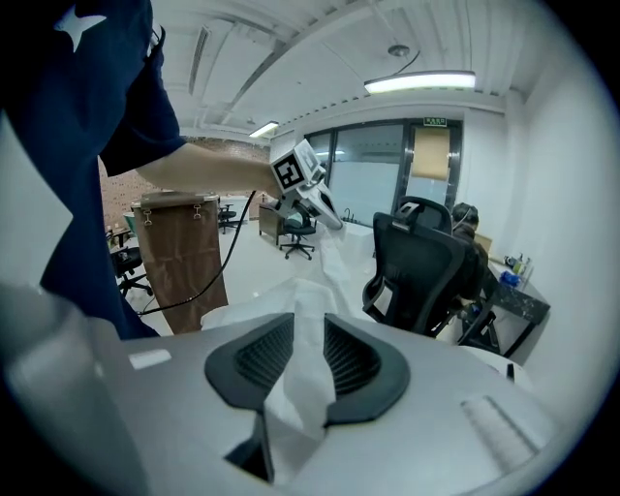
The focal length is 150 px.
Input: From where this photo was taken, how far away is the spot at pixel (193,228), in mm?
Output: 570 millimeters
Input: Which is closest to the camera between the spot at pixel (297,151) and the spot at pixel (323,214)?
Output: the spot at pixel (297,151)
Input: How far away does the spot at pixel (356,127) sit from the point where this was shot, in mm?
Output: 2486 millimeters
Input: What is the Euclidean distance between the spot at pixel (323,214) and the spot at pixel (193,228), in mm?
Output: 635 millimeters
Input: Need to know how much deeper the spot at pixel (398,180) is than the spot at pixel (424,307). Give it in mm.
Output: 1628 millimeters
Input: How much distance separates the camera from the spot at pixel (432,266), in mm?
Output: 494 millimeters
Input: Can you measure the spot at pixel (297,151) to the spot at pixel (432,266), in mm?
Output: 639 millimeters
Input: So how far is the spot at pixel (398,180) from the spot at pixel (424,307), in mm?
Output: 2345 millimeters
